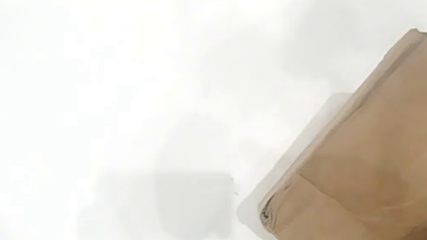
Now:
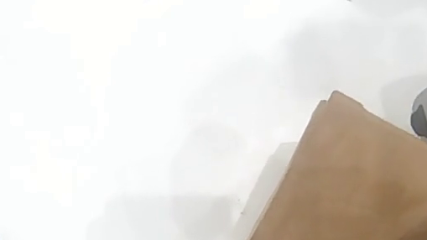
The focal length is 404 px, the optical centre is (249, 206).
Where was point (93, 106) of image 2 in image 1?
[73, 78]
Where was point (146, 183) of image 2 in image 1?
[132, 162]
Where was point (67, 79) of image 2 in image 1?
[44, 48]
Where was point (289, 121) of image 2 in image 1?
[286, 93]
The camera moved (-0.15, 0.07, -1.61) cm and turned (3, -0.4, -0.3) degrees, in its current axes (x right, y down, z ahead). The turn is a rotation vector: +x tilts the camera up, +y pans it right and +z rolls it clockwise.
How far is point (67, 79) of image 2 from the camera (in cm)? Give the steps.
In image 1: (44, 48)
Lens distortion: too large to triangulate
Estimated depth ≈ 23.1 cm
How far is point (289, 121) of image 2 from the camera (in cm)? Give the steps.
In image 1: (286, 93)
Lens distortion: small
Corrected for the turn = (286, 93) rotated by (-3, 0.4, 0.3) degrees = (289, 116)
Shift in y = 116 − 121 = -5 px, too small to triangulate
Estimated depth ≈ 22.7 cm
